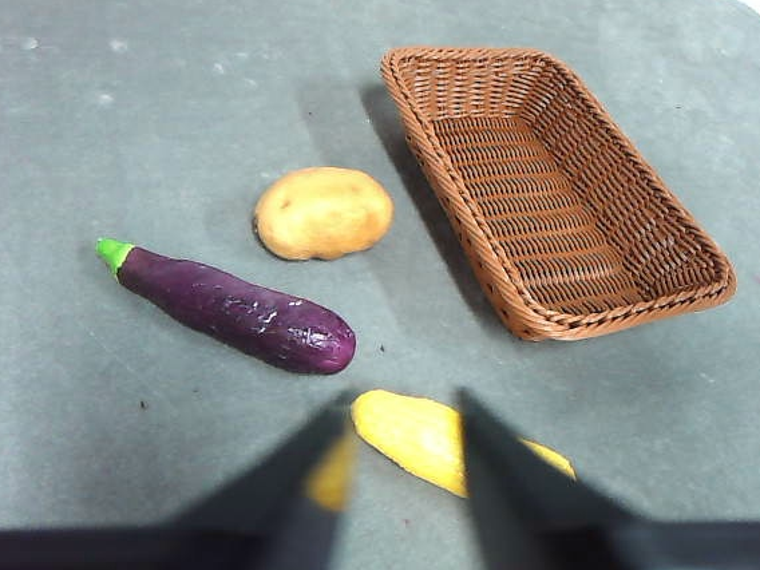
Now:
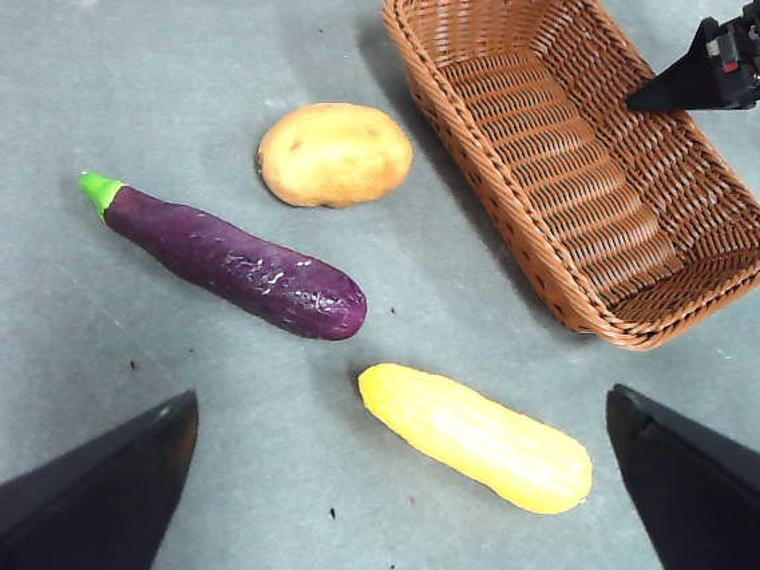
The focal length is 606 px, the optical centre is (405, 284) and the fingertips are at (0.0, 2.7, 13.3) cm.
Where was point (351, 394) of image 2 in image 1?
[345, 424]
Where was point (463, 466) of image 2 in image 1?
[452, 485]
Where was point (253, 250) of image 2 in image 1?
[249, 295]
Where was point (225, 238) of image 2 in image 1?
[224, 286]
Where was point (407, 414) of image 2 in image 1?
[396, 435]
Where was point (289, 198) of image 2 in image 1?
[283, 252]
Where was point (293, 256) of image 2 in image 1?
[285, 298]
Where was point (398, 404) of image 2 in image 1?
[386, 426]
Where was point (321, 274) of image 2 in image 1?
[312, 313]
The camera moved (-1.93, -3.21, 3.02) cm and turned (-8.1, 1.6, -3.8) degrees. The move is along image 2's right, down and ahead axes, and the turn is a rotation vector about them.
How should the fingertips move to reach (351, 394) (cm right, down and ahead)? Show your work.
In image 1: (345, 424)
Lens distortion: small
Without the rotation = (345, 424) rotated by (8.1, -1.6, 3.8) degrees = (323, 332)
Shift in y = 332 - 394 = -62 px
Pixels from centre = 332 - 284 = 48 px
Depth = (focal length × move down - pixels from centre × move ahead) / shift = (606 × (-3.21) - 48 × 3.02) / (-62) = (-1945.26 - 144.96) / (-62) = -2090.22 / (-62) = 33.7 cm
Right of the camera = (x - centre x) × depth / focal length = (351 - 405) × 33.7 / 606 = -3.0 cm
Down from the camera = (y - centre y) × depth / focal length = (394 - 284) × 33.7 / 606 = 6.1 cm
Offset = (right, down, depth) - fingertips = (-3.0, 6.1, 33.7) - (0.0, 2.7, 13.3) = (-3.0, 3.4, 20.4) cm
If I closed now, would that point be between the fingertips? no
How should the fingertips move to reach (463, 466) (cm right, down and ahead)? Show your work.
In image 1: (452, 485)
Lens distortion: small
Without the rotation = (452, 485) rotated by (8.1, -1.6, 3.8) degrees = (423, 395)
Shift in y = 395 - 466 = -71 px
Pixels from centre = 395 - 284 = 111 px
Depth = (focal length × move down - pixels from centre × move ahead) / shift = (606 × (-3.21) - 111 × 3.02) / (-71) = (-1945.26 - 335.22) / (-71) = -2280.48 / (-71) = 32.1 cm
Right of the camera = (x - centre x) × depth / focal length = (463 - 405) × 32.1 / 606 = 3.1 cm
Down from the camera = (y - centre y) × depth / focal length = (466 - 284) × 32.1 / 606 = 9.6 cm
Offset = (right, down, depth) - fingertips = (3.1, 9.6, 32.1) - (0.0, 2.7, 13.3) = (3.1, 6.9, 18.8) cm
If I closed now, would that point be between the fingertips? no
